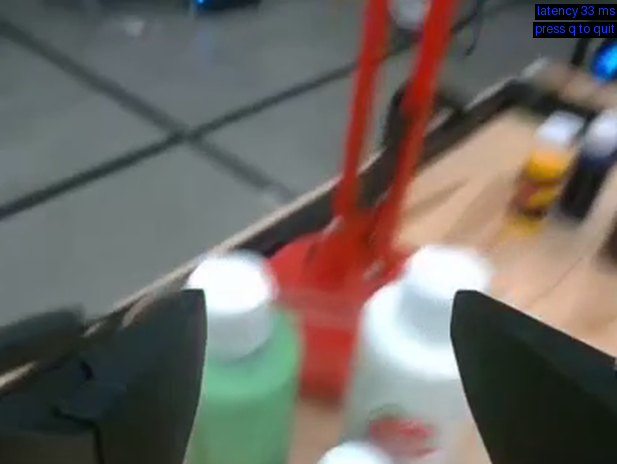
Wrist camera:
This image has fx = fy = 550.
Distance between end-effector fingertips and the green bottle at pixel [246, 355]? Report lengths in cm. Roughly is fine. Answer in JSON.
{"result_cm": 8}

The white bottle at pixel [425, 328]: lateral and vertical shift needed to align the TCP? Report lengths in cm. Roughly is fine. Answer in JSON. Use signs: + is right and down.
{"right_cm": 4, "down_cm": 5}

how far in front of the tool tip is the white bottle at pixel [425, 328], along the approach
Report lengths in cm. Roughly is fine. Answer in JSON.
{"result_cm": 7}

